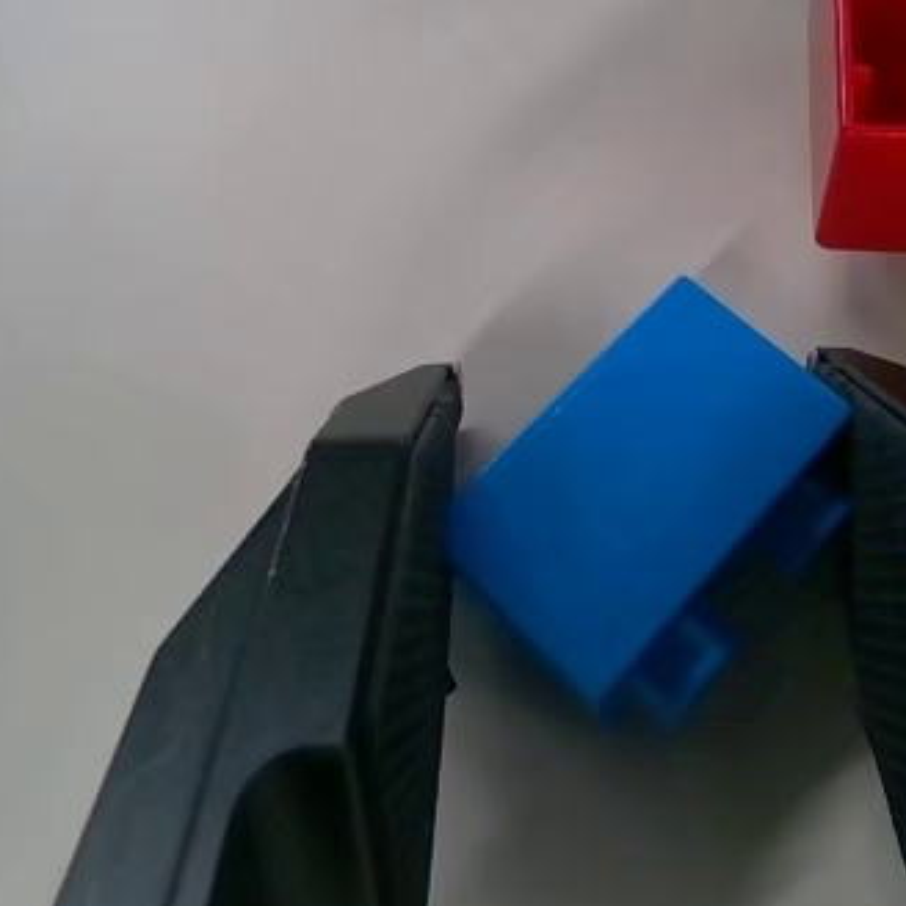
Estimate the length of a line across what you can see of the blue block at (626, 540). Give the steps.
True size ≈ 3.1 cm
Endpoints: (530, 647), (792, 359)
Apparent size = √((792 - 530)² + (647 - 359)²) = 389 px
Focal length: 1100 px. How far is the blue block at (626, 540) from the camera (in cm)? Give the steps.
Depth = focal length × true size / apparent size = 1100 × 3.1 / 389 = 8.8 cm
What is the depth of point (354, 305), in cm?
11.2
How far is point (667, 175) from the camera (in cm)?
11.6
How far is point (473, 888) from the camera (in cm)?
8.6
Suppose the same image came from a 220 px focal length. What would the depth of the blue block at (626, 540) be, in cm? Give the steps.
Depth = focal length × true size / apparent size = 220 × 3.1 / 389 = 1.8 cm
